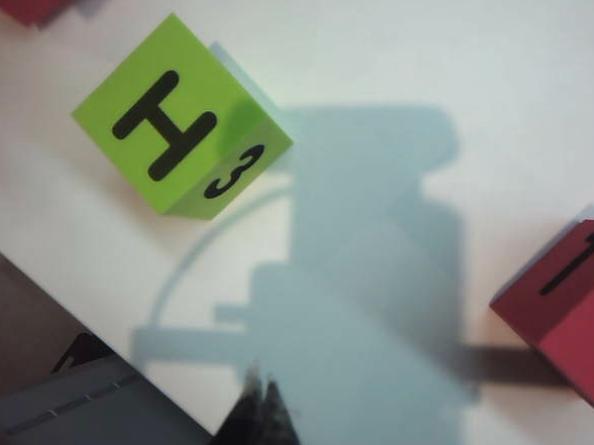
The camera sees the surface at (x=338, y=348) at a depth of 19.6 cm.
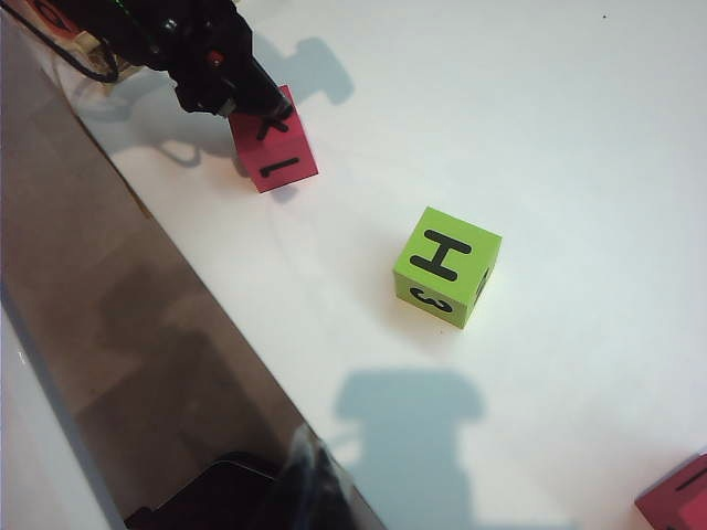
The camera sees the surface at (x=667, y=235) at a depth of 34.6 cm.
